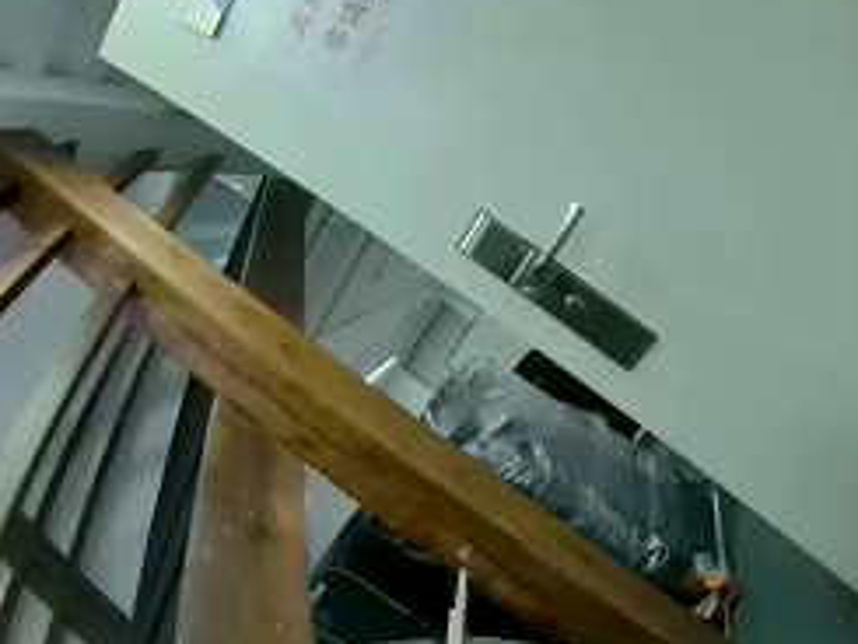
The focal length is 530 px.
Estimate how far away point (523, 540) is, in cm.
97.0
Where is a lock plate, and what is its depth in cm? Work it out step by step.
Position in the image: (558, 278)
Endpoints: (466, 226), (643, 352)
Apparent size = √((643 - 466)² + (352 - 226)²) = 217 px
Physical size ≈ 34.4 cm
Distance from the camera = focal length × physical size / apparent size = 530 × 34.4 / 217 = 84.0 cm
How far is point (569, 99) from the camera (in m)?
0.724
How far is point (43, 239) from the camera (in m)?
0.929
